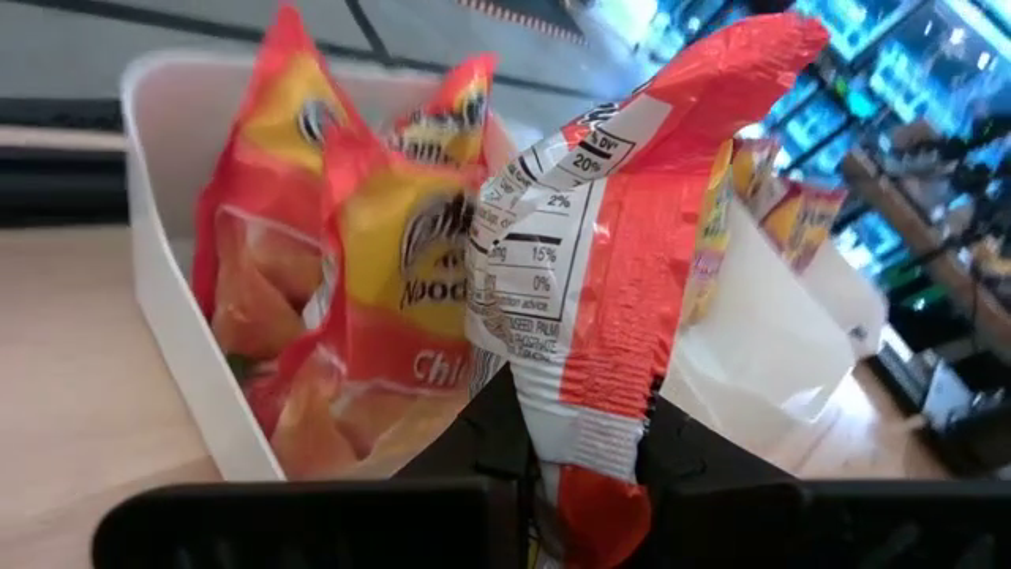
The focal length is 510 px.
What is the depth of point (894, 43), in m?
2.81
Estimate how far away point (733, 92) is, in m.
0.07
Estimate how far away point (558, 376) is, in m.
0.07
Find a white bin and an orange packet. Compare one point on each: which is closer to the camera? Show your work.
White bin: pixel (174, 301), depth: about 13.8 cm
Orange packet: pixel (634, 271), depth: about 7.3 cm
Depths: 7.3 < 13.8
Closer: orange packet
